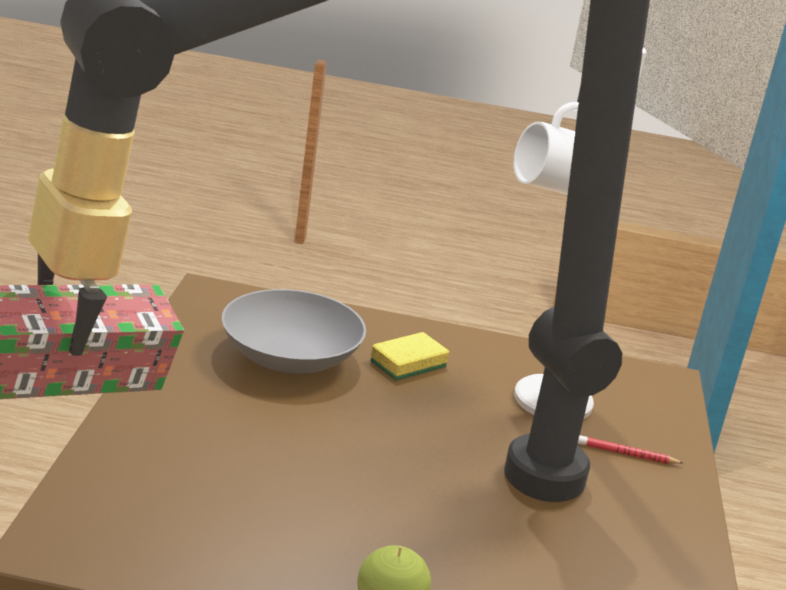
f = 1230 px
How far is pixel (170, 385) from me, looking through this camera? Give it in m. Use a full sentence.
Answer: In this image, the depth of pixel (170, 385) is roughly 1.47 metres.
The pen at (627, 450) and the sponge at (409, 356): distance? Give it in m. Use a full sentence.
Answer: From the pen at (627, 450) to the sponge at (409, 356) it is 0.30 metres.
Tell which is farther away: the sponge at (409, 356) or pixel (615, 373). Use a full sentence.
Answer: Out of the sponge at (409, 356) and pixel (615, 373), the one further from the camera is the sponge at (409, 356).
depth from camera for the pen at (627, 450)
Give it in m. Use a full sentence.
Answer: The range from the camera to the pen at (627, 450) is 1.47 metres.
What distance is the bowl at (293, 329) from the camera at? Give it in m. Use a full sentence.
Answer: From the viewpoint of this photo, the bowl at (293, 329) is 1.62 metres away.
Give the 3D distance separating pixel (676, 101) and the bowl at (293, 329). Give it in m. Use a full sentence.
Answer: The 3D distance between pixel (676, 101) and the bowl at (293, 329) comes to 4.62 metres.
